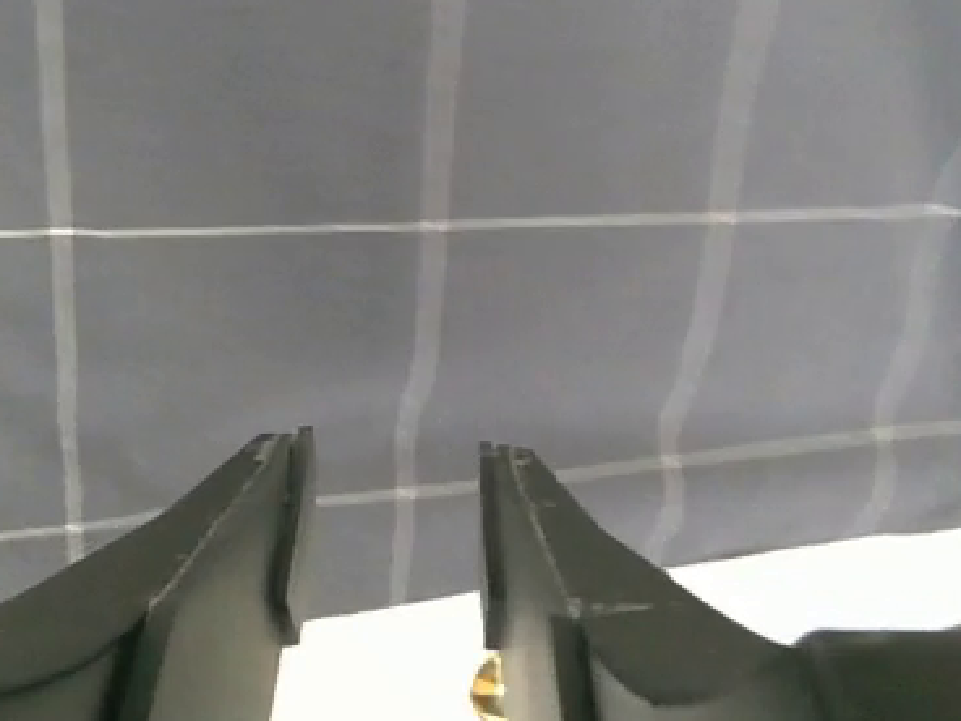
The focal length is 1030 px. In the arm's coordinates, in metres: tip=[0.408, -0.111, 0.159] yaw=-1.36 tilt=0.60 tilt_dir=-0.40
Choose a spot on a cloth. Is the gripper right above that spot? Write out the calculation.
Cloth: pixel (458, 105)
Where the gripper would land: (219, 220)
Offset right in the picture: about 0.066 m
Offset up in the picture: about 0.026 m
Picture right, in the arm's axes = (cos(yaw), sin(yaw)) = (cos(-1.36), sin(-1.36)) = (0.209, -0.978)
Picture up, in the arm's axes = (-sin(yaw), cos(yaw)) = (0.978, 0.209)
Move = offset right * picture right + offset up * picture up = 0.066 * (0.209, -0.978) + 0.026 * (0.978, 0.209) = (0.039, -0.059) m
Target = tip + move = (0.408, -0.111) + (0.039, -0.059) = (0.447, -0.170) m
Distance to move = sqrt(0.039^2 + (-0.059)^2) = 0.071 m
Lined up (within 0.02 m)? 0.071 >= 0.02, so no
